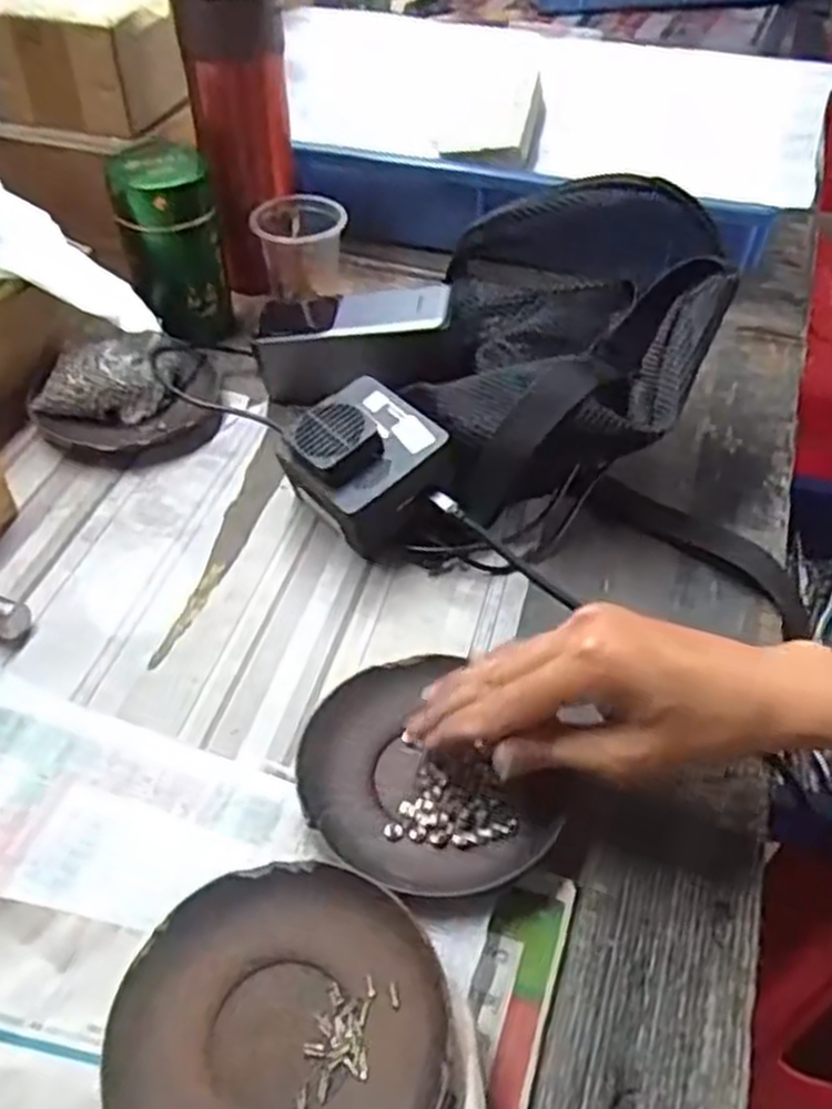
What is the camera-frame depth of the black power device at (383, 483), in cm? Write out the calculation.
Edges: (318, 405), (416, 505)
Actual size parallel to the image plane ≈ 7.8 cm
Size in pixels = √((416 − 318)² + (505 − 405)²) = 140 px
Focal length ≈ 860 px
Depth = focal length × actual size ÷ size in pixels = 860 × 7.8 ÷ 140 = 47.9 cm
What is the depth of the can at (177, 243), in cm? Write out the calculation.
Edges: (149, 140), (195, 344)
Actual size parallel to the image plane ≈ 14.4 cm
Size in pixels = √((195 − 149)² + (344 − 140)²) = 209 px
Depth = focal length × actual size ÷ size in pixels = 860 × 14.4 ÷ 209 = 59.3 cm
